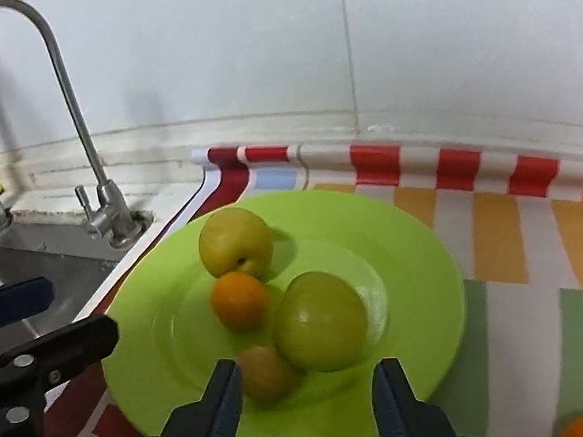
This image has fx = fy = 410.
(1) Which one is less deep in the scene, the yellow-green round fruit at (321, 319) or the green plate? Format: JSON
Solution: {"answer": "yellow-green round fruit"}
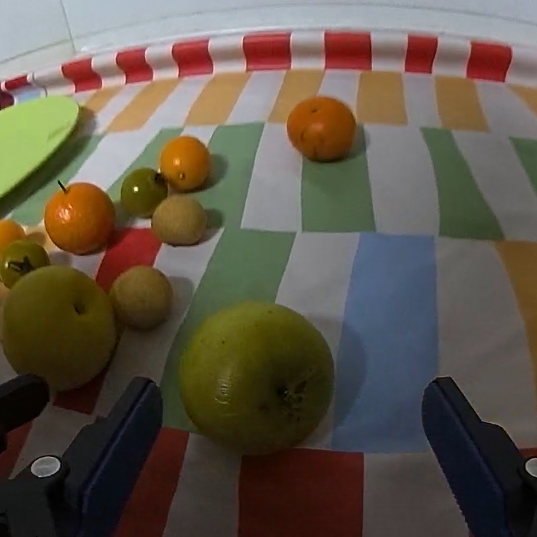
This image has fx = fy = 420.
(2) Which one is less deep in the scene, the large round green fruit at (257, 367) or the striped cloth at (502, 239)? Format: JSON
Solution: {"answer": "large round green fruit"}
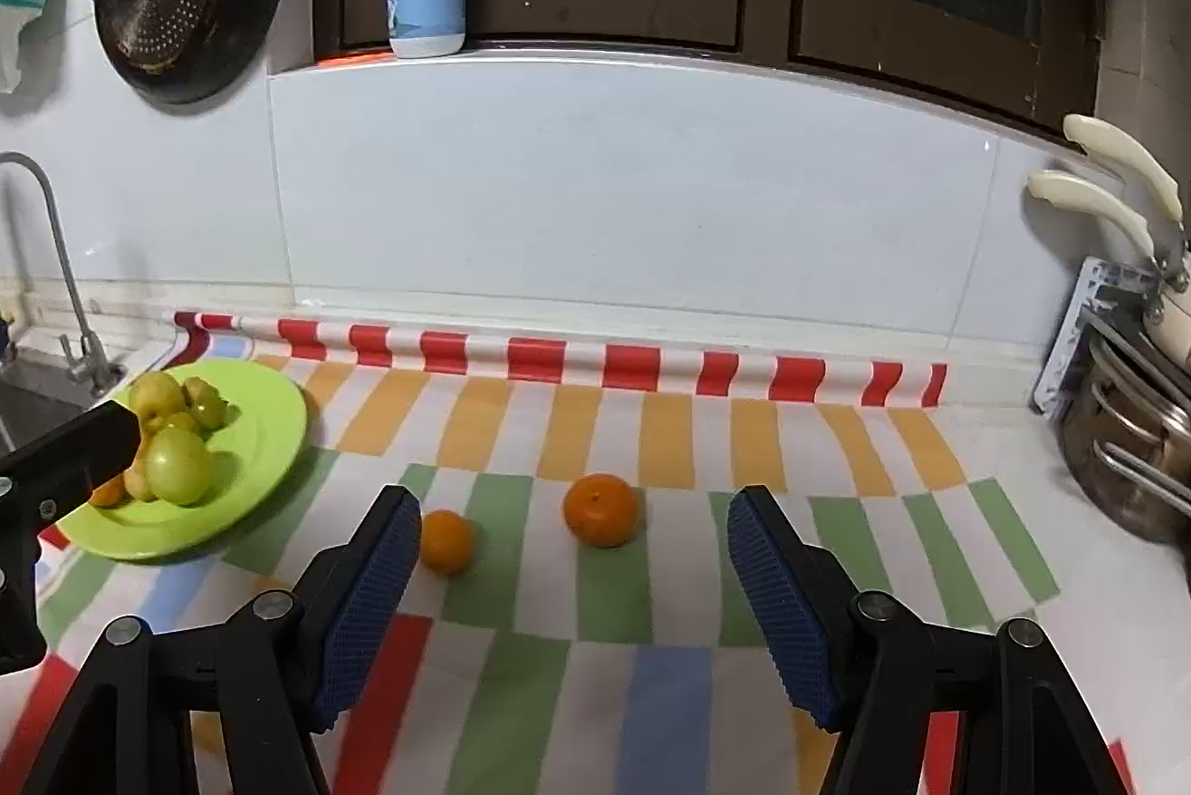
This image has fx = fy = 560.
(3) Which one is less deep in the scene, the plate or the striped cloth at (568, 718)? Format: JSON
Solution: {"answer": "striped cloth"}
